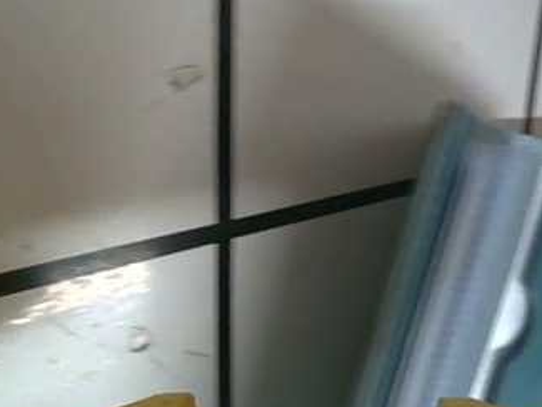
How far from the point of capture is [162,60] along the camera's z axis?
0.361 feet

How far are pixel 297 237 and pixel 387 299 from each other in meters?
0.029

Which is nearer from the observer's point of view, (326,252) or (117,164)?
(117,164)

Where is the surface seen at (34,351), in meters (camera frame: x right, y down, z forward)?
(-0.039, 0.024, 0.111)

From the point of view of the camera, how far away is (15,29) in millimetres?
95

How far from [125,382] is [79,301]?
0.068ft

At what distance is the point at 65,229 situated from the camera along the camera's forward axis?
0.356ft

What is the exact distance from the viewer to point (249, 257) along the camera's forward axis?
0.437 ft

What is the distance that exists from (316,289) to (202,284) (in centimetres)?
3.0

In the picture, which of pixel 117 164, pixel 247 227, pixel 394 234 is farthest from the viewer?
pixel 394 234

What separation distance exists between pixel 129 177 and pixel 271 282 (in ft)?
0.135

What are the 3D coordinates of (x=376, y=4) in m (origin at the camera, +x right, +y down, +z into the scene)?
(0.022, -0.041, 0.134)

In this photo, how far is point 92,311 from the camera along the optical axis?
11.5cm

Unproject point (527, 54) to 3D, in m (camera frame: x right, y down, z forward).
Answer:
(0.068, -0.040, 0.171)

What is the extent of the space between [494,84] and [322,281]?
69 mm

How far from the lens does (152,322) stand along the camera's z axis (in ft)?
0.406

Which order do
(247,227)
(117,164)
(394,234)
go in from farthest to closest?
(394,234)
(247,227)
(117,164)

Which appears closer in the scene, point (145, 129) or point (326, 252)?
point (145, 129)

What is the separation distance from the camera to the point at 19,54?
9.6 centimetres

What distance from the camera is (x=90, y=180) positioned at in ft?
0.356

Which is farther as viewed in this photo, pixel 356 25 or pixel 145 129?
pixel 356 25

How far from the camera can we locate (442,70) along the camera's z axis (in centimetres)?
15.3

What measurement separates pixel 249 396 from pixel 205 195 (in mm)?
49
